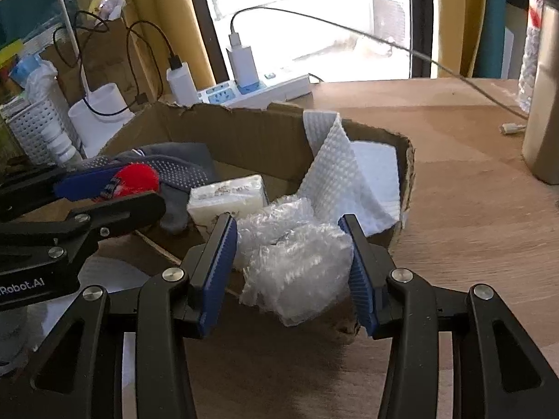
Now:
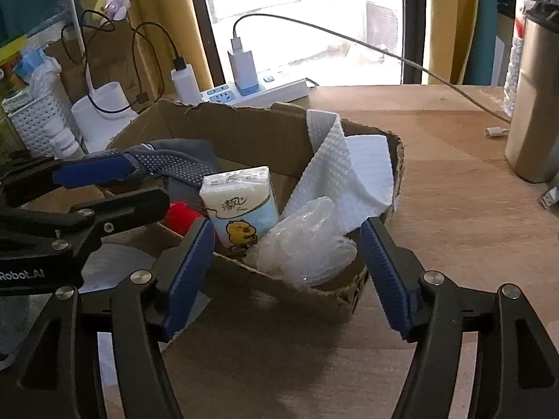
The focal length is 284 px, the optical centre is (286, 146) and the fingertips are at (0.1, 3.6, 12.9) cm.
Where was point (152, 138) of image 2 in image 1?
[144, 143]
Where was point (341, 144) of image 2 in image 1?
[343, 146]
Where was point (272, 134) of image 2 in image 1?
[269, 136]
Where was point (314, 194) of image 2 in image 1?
[315, 201]
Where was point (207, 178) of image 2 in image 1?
[194, 191]
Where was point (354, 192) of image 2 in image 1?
[358, 197]
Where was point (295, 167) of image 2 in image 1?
[294, 171]
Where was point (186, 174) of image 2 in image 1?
[178, 180]
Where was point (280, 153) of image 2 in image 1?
[278, 156]
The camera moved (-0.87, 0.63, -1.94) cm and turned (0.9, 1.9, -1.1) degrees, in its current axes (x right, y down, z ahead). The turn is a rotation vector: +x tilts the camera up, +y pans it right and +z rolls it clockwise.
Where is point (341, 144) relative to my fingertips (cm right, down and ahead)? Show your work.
In image 1: (343, 146)
Lens distortion: small
Corrected for the turn = (343, 146) rotated by (-0.9, -1.9, 1.1) degrees = (333, 151)
Shift in x = 333 - 341 = -8 px, too small to triangulate
Depth by eye: about 17.3 cm
Right of the camera = (x - centre x) * depth / focal length = (341 - 286) * 17.3 / 284 = 3.4 cm
Down from the camera = (y - centre y) * depth / focal length = (144 - 146) * 17.3 / 284 = -0.1 cm
Offset = (right, down, depth) - fingertips = (3.4, -0.1, 17.3) - (0.1, 3.6, 12.9) = (3.3, -3.7, 4.4) cm
If I closed now, would that point be between the fingertips? no
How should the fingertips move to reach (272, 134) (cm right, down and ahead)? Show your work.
In image 1: (269, 136)
Lens distortion: small
Corrected for the turn = (269, 136) rotated by (-0.9, -1.9, 1.1) degrees = (260, 140)
Shift in x = 260 - 272 = -12 px
Pixels from centre = 260 - 286 = -26 px
Depth = (focal length * move right - pixels from centre * move ahead) / shift = (284 * (-0.87) - (-26) * (-1.94)) / (-12) = (-247.08 - 50.44) / (-12) = -297.52 / (-12) = 24.8 cm
Right of the camera = (x - centre x) * depth / focal length = (272 - 286) * 24.8 / 284 = -1.2 cm
Down from the camera = (y - centre y) * depth / focal length = (134 - 146) * 24.8 / 284 = -1.0 cm
Offset = (right, down, depth) - fingertips = (-1.2, -1.0, 24.8) - (0.1, 3.6, 12.9) = (-1.3, -4.6, 11.9) cm
If I closed now, would that point be between the fingertips? no
